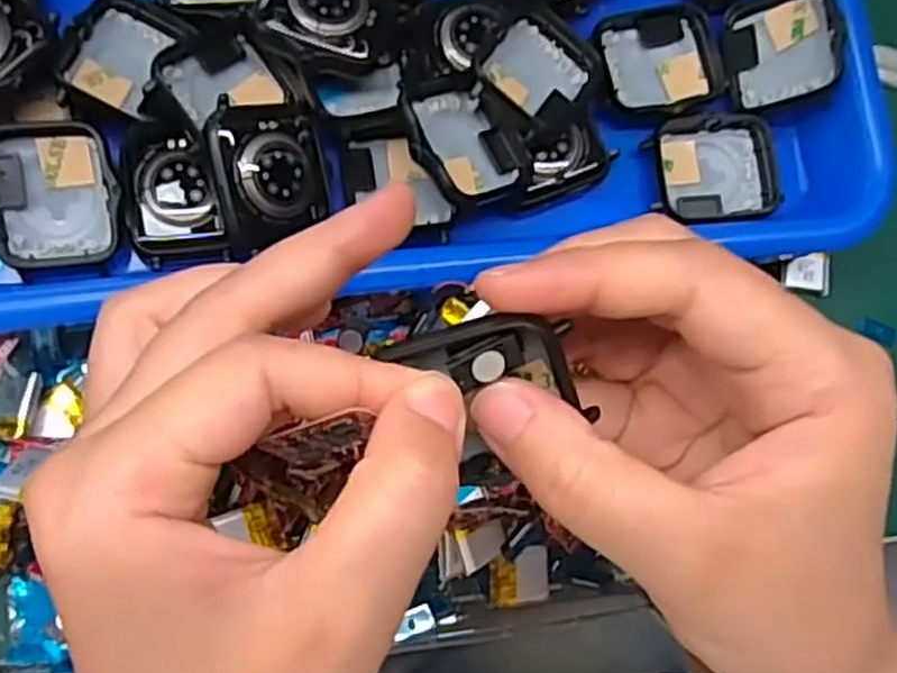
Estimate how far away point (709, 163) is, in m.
0.284
